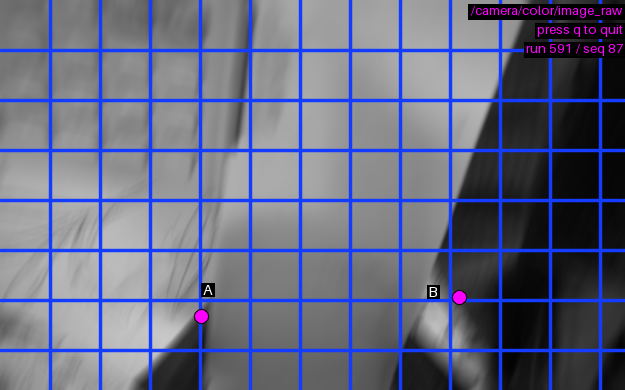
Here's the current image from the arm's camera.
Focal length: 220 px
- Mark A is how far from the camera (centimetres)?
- 8.6 cm
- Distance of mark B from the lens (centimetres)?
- 9.6 cm
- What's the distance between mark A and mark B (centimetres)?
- 10.9 cm
